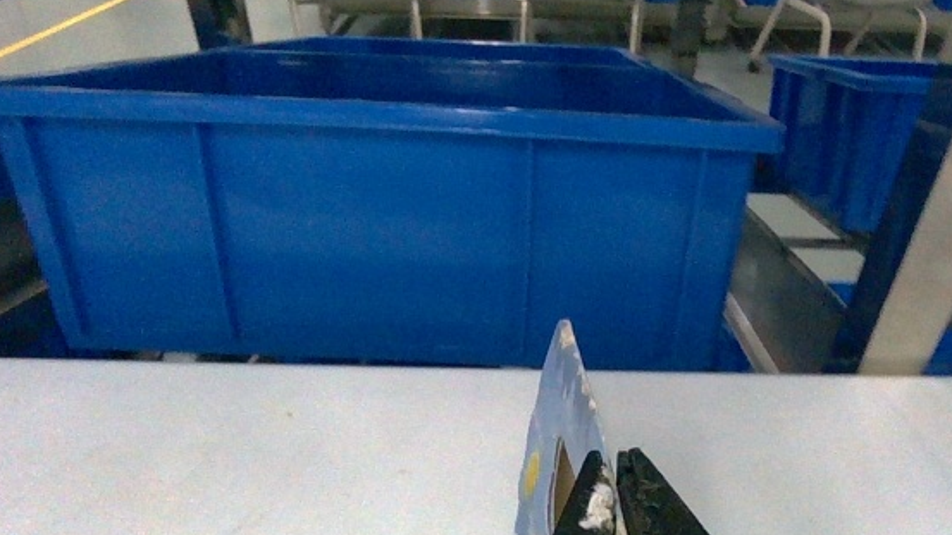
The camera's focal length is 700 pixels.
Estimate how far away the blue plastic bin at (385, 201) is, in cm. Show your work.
Real size ≈ 43.9 cm
Edges: (18, 191), (741, 212)
Size in the image = √((741 − 18)² + (212 − 191)²) = 723 px
Distance from the camera = focal length × real size ÷ size in the image = 700 × 43.9 ÷ 723 = 42.5 cm
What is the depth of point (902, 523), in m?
0.32
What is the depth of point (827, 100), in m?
0.85
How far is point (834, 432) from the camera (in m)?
0.36
